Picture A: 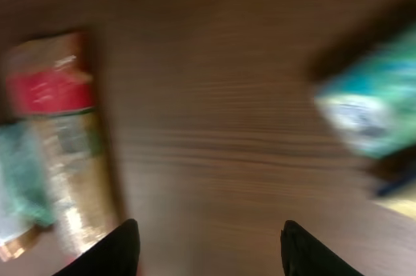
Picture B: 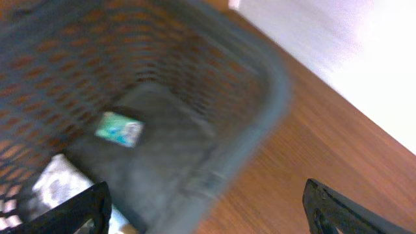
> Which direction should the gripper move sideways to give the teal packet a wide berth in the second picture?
Right.
